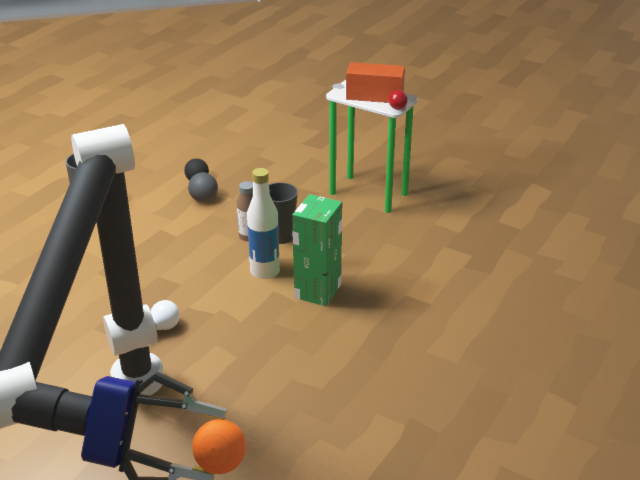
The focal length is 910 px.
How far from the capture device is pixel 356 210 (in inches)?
79.56

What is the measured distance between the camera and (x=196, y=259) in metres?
1.873

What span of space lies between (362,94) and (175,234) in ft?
1.632

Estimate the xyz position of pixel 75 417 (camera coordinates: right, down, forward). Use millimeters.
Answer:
(-282, 204, 1045)

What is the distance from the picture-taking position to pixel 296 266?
1.720 metres

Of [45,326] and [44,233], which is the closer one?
[45,326]

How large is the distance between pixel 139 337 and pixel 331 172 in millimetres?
712

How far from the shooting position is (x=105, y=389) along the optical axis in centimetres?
104.2

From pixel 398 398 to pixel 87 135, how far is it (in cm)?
67.7

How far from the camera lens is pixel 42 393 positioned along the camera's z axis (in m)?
1.056

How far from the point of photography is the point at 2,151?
2242mm

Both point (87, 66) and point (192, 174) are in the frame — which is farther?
point (87, 66)

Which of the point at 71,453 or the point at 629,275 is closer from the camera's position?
the point at 71,453

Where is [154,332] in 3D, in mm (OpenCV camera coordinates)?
(-272, 152, 1494)

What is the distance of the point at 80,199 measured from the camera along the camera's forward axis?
4.003ft

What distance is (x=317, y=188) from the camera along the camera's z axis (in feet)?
6.879

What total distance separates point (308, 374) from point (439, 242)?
483mm
